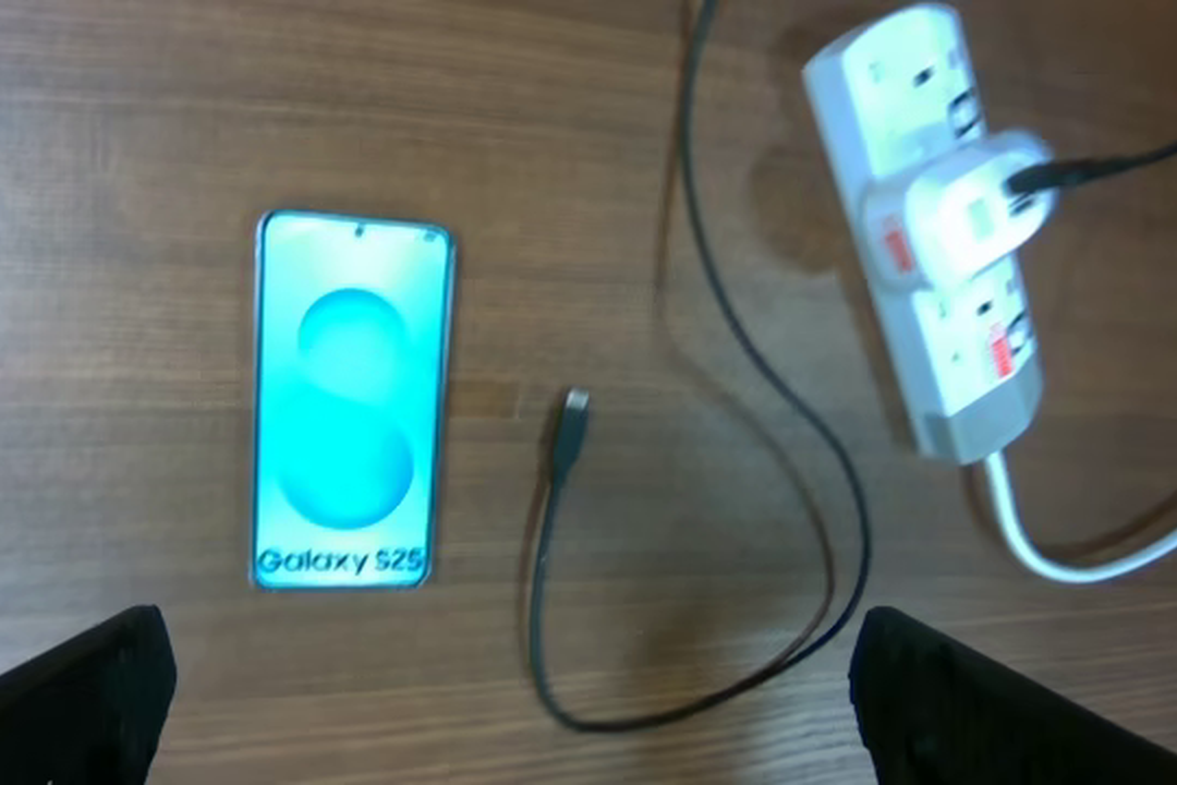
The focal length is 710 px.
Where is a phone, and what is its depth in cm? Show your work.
Pixel: (356, 273)
Opposite edges: (344, 588), (357, 220)
Size in pixels = √((357 - 344)² + (588 - 220)²) = 368 px
Real size ≈ 14.5 cm
Distance from the camera = focal length × real size / size in pixels = 710 × 14.5 / 368 = 28.0 cm
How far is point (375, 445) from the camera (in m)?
0.277
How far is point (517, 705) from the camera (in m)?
0.326
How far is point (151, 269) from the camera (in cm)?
25.2
